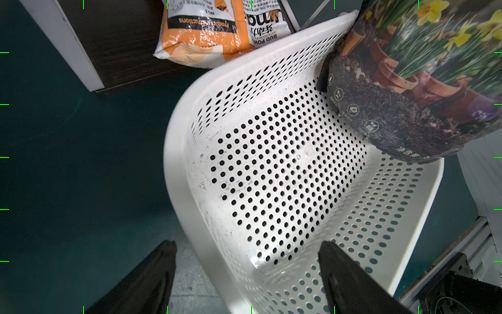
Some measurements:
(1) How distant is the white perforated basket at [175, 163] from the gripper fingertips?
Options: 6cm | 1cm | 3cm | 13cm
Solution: 6cm
